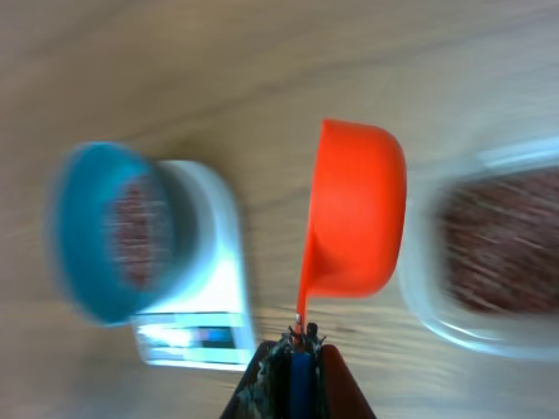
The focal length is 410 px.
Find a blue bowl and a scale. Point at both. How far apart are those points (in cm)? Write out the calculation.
Blue bowl: pixel (104, 165), depth ≈ 40.8 cm
Scale: pixel (194, 334), depth ≈ 43.1 cm
Difference across the image ≈ 19.5 cm
Depth difference = 43.1 - 40.8 = 2.3 cm
Distance = √(difference across the image² + depth difference²) = √(19.5² + 2.3²) = 19.6 cm
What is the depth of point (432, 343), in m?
0.326
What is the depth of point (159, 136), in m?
0.475
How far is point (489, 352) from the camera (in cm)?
30.5
